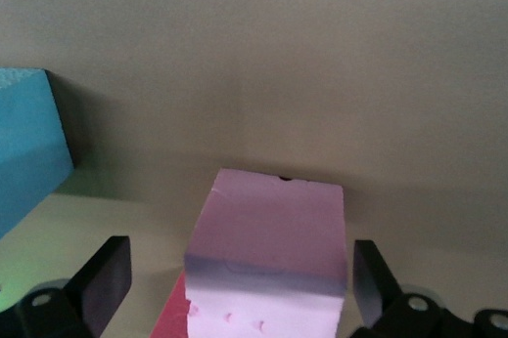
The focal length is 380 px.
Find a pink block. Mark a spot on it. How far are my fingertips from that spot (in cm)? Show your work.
Where the fingertips would meet: at (242, 258), depth ≈ 16.4 cm
Pink block: at (269, 259), depth ≈ 13.9 cm
Ahead = object depth - fingertip depth = 13.9 - 16.4 = -2.5 cm
Right of the fingertips ≈ 1.2 cm
Down from the fingertips ≈ -0.9 cm
Distance = sqrt(ahead^2 + right^2 + down^2) = sqrt((-2.5)^2 + 1.2^2 + (-0.9)^2) = 2.9 cm
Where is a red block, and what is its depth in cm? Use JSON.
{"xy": [171, 321], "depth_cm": 19.5}
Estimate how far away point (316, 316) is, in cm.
13.7
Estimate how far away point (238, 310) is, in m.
0.14
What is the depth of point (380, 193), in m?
0.18
